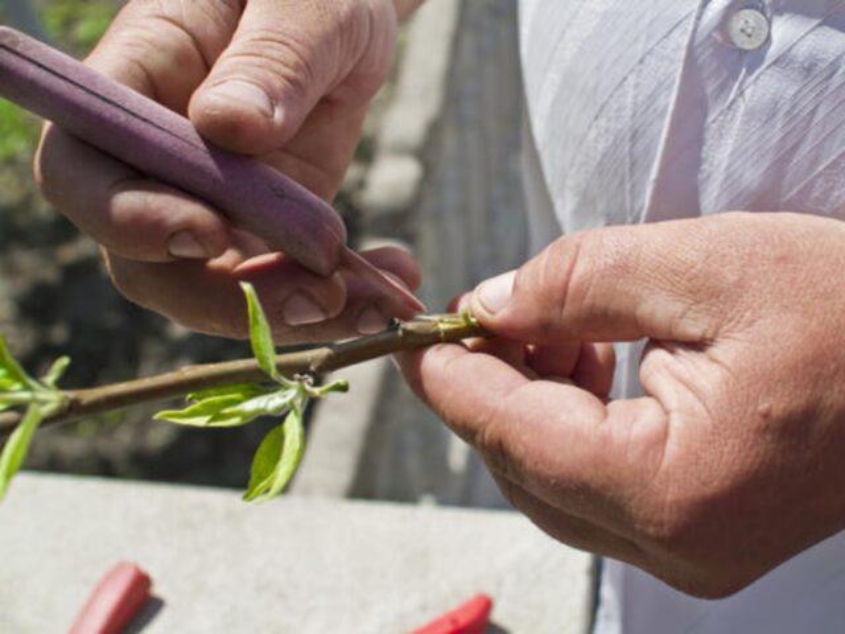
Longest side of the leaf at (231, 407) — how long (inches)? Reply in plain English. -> The estimate for the length of the leaf at (231, 407) is 1.4 inches.
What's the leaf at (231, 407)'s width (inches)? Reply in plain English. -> The true width of the leaf at (231, 407) is 0.3 inches.
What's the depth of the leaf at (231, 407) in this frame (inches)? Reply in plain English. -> The depth of the leaf at (231, 407) is 17.1 inches.
